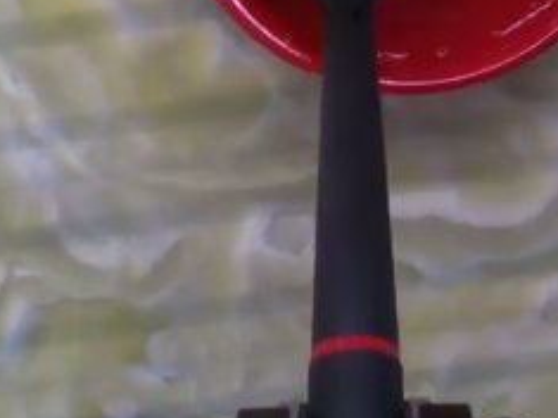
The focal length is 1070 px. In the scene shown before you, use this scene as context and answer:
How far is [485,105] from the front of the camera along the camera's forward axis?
389 mm

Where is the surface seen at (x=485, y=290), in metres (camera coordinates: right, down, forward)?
(0.076, 0.030, 0.396)

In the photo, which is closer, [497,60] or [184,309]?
[497,60]

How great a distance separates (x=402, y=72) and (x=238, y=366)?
147 mm

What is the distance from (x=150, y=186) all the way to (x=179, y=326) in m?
0.054

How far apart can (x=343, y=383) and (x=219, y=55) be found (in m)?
0.256

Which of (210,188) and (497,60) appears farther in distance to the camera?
(210,188)

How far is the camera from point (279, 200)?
40.3 cm

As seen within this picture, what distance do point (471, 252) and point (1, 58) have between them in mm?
190

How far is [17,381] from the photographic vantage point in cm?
42.4

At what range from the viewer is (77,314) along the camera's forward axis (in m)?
0.418

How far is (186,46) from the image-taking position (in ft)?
1.317

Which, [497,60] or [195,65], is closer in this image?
[497,60]

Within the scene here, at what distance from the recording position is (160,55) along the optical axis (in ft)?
1.323

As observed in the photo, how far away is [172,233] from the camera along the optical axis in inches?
16.13

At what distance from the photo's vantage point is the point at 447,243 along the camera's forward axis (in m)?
0.396

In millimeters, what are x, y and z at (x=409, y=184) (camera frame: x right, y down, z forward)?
(48, -9, 395)

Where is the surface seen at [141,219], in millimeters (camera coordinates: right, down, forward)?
(-51, 4, 411)

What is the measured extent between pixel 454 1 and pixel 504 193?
0.083 m

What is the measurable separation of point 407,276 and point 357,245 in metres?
0.221

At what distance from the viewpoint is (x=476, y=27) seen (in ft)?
1.114
